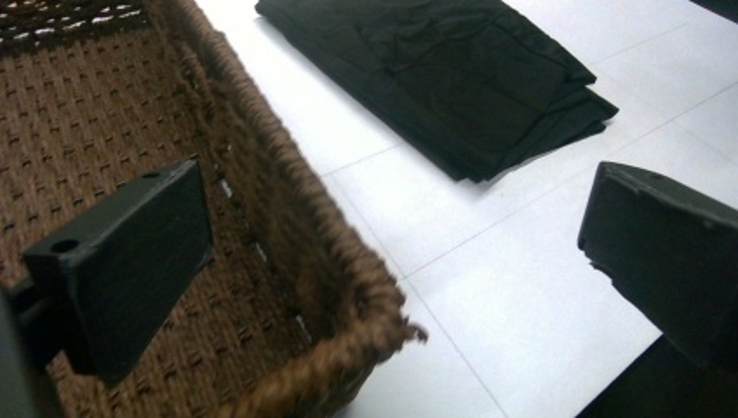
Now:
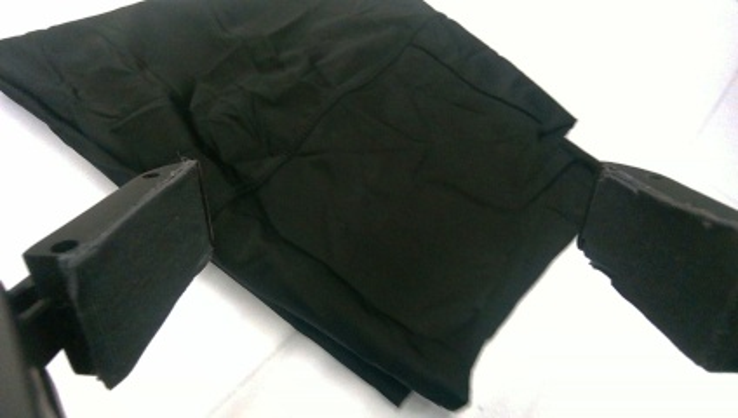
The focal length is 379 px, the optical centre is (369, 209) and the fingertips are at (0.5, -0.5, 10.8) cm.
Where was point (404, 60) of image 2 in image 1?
[487, 31]
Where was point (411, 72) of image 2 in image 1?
[490, 37]
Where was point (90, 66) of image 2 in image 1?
[312, 8]
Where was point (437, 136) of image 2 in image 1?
[500, 69]
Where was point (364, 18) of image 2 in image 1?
[465, 7]
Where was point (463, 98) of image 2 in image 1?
[520, 54]
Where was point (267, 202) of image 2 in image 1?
[399, 79]
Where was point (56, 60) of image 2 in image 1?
[297, 3]
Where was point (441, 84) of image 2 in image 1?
[507, 45]
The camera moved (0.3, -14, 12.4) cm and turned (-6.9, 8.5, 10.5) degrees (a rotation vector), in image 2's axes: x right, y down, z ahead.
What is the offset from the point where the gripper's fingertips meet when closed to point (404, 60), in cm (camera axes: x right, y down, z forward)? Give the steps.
In image 1: (487, 31)
Lens distortion: small
With the camera's turn undone = (487, 31) rotated by (6.9, -8.5, -10.5) degrees = (394, -37)
Disparity in y = -37 − 60 = -97 px
Pixels from centre = -37 − 209 = -246 px
Depth = (focal length × move down − pixels from centre × move ahead) ÷ disparity = (379 × (-14) − (-246) × 12.4) ÷ (-97) = (-5306 − (-3050.4)) ÷ (-97) = -2255.6 ÷ (-97) = 23.3 cm
Right of the camera = (x − centre x) × depth ÷ focal length = (404 − 369) × 23.3 ÷ 379 = 2.2 cm
Down from the camera = (y − centre y) × depth ÷ focal length = (60 − 209) × 23.3 ÷ 379 = -9.2 cm
From the fingertips = (right, down, depth) − fingertips = (2.2, -9.2, 23.3) − (0.5, -0.5, 10.8) = (1.7, -8.7, 12.5) cm
Between the fingers? no
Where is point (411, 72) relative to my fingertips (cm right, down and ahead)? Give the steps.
In image 1: (490, 37)
Lens distortion: small
With the camera's turn undone = (490, 37) rotated by (6.9, -8.5, -10.5) degrees = (398, -30)
Disparity in y = -30 − 72 = -102 px
Pixels from centre = -30 − 209 = -239 px
Depth = (focal length × move down − pixels from centre × move ahead) ÷ disparity = (379 × (-14) − (-239) × 12.4) ÷ (-102) = (-5306 − (-2963.6)) ÷ (-102) = -2342.4 ÷ (-102) = 23.0 cm
Right of the camera = (x − centre x) × depth ÷ focal length = (411 − 369) × 23.0 ÷ 379 = 2.5 cm
Down from the camera = (y − centre y) × depth ÷ focal length = (72 − 209) × 23.0 ÷ 379 = -8.3 cm
From the fingertips = (right, down, depth) − fingertips = (2.5, -8.3, 23.0) − (0.5, -0.5, 10.8) = (2.0, -7.8, 12.2) cm
Between the fingers? no
